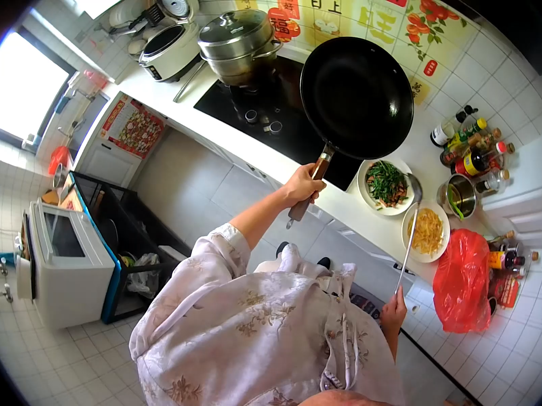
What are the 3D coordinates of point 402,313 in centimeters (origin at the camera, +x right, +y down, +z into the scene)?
(32.2, 27.2, 38.3)

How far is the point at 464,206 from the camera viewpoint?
21.03 inches

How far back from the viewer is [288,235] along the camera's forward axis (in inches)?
57.62

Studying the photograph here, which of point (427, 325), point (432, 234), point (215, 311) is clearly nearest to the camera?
point (215, 311)

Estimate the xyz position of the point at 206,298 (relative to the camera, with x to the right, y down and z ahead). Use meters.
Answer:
(-0.080, 0.116, 0.227)

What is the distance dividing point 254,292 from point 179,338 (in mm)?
138

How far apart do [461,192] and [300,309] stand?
755 mm

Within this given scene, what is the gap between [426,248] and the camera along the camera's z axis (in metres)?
0.538

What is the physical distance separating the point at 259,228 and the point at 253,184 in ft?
3.437

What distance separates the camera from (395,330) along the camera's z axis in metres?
0.379

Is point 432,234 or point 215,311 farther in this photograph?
point 432,234

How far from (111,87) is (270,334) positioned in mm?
1780

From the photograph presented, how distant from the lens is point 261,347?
0.183m

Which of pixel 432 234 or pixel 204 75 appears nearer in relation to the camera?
pixel 432 234

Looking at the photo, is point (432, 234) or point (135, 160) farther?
point (135, 160)

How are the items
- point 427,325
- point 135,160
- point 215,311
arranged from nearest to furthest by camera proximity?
1. point 215,311
2. point 427,325
3. point 135,160

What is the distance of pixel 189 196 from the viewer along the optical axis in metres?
1.606

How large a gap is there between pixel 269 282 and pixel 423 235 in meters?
0.559

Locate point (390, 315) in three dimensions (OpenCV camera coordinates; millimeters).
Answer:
(290, 274, 394)

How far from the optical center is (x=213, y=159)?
1.556 m

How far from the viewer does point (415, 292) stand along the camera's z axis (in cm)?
105.9

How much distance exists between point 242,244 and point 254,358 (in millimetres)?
244

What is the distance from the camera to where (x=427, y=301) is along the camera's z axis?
883mm
